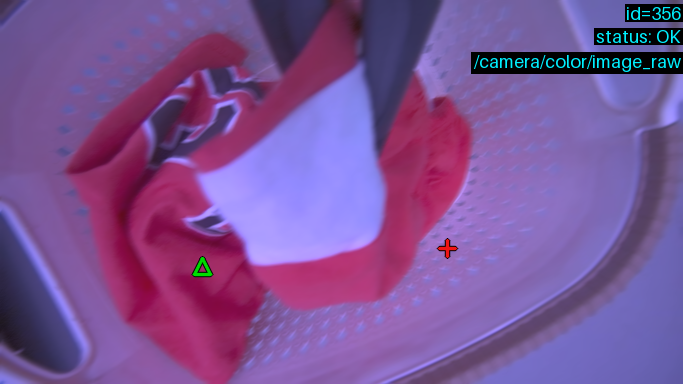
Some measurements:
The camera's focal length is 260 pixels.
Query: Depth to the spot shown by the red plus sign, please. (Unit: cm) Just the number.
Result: 17
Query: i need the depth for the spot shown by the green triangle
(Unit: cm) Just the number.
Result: 13
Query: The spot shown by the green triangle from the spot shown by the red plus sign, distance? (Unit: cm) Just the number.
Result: 14
